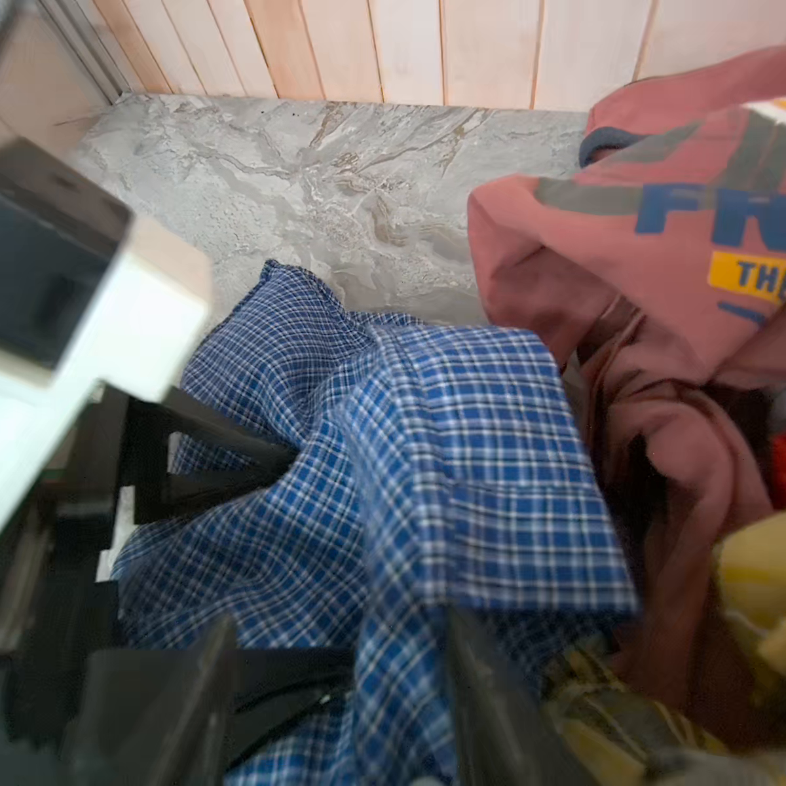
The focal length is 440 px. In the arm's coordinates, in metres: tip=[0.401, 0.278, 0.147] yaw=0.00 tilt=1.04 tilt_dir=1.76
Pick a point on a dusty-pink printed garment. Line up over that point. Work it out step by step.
Dusty-pink printed garment: pixel (695, 238)
Going straight down, the gripper lands at: (425, 652)
Error right in the image: about 0.107 m
Error up in the image: about 0.096 m
Image right, in the arm's axes = (cos(yaw), sin(yaw)) = (cos(0.00), sin(0.00)) = (1.000, 0.000)
Image up, in the arm's axes = (-sin(yaw), cos(yaw)) = (0.000, 1.000)
Move = error right * image right + error up * image up = 0.107 * (1.000, 0.000) + 0.096 * (0.000, 1.000) = (0.107, 0.096) m
Goal = tip + move = (0.401, 0.278) + (0.107, 0.096) = (0.508, 0.374) m
Length of the move = sqrt(0.107^2 + 0.096^2) = 0.144 m
Already lined up (within 0.02 m)? 0.144 >= 0.02, so no
